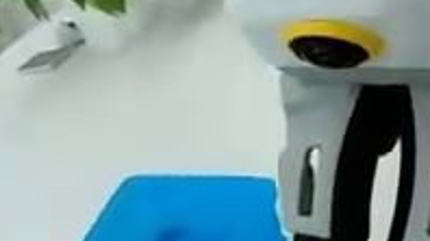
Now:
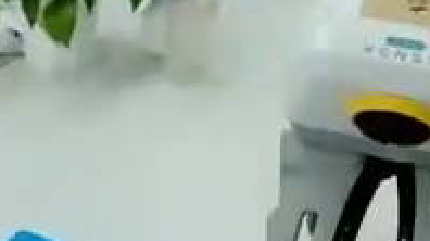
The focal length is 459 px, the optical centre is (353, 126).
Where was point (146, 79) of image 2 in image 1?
[209, 16]
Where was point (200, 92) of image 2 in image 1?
hidden
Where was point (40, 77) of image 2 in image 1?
[106, 52]
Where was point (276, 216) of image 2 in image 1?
moved
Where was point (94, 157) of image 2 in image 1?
[181, 98]
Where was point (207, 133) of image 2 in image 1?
hidden
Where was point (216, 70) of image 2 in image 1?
out of view
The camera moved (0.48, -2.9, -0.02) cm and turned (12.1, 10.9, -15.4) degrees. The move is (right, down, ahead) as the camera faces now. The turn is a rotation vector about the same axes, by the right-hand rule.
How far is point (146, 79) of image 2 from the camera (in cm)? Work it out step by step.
In image 1: (209, 16)
Lens distortion: too large to triangulate
Depth by eye ≈ 65.8 cm
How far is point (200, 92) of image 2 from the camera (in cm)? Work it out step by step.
In image 1: hidden, so can't triangulate
Depth by eye ≈ 64.2 cm
